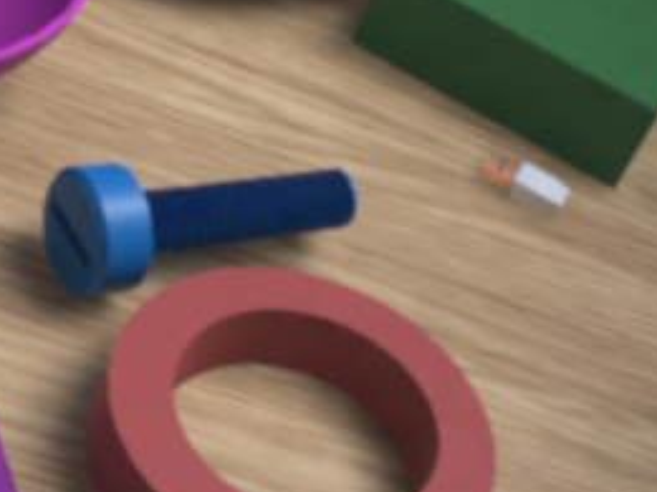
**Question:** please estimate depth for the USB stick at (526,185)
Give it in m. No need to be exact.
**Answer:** 0.58

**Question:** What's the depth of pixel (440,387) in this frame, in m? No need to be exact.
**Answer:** 0.47

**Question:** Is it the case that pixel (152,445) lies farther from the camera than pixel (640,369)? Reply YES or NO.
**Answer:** NO.

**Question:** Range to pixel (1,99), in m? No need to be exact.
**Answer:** 0.53

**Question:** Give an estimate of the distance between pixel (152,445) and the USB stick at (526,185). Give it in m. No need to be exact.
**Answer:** 0.22

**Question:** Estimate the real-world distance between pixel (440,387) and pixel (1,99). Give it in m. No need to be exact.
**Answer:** 0.18

